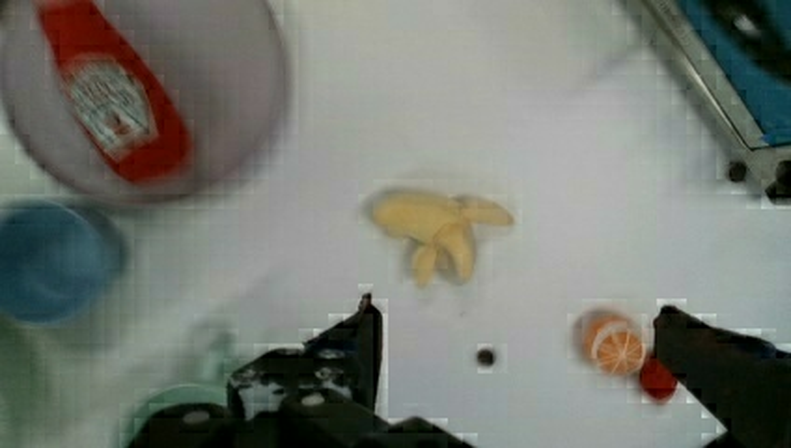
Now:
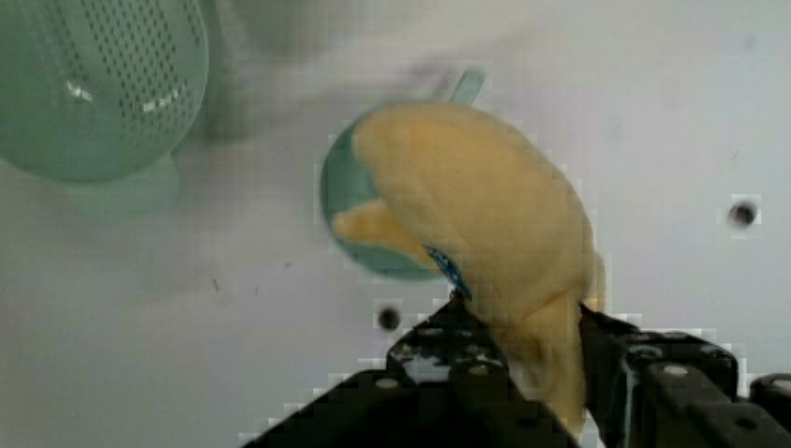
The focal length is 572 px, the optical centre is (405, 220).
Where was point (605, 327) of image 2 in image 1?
on the gripper
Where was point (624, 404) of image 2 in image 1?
on the gripper
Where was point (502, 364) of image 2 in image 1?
on the gripper
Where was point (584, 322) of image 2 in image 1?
on the gripper
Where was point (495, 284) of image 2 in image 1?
out of view
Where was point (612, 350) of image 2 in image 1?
on the gripper
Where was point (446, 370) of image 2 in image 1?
on the gripper
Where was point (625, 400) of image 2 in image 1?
on the gripper
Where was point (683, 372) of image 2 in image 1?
on the gripper
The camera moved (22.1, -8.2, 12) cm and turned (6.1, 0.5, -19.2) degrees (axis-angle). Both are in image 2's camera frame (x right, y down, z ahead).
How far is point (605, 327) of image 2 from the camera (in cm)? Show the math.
In image 1: it moves with the camera, so can't triangulate
Estimated depth ≈ 14.2 cm
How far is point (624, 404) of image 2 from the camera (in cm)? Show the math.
In image 1: it moves with the camera, so can't triangulate
Estimated depth ≈ 12.8 cm
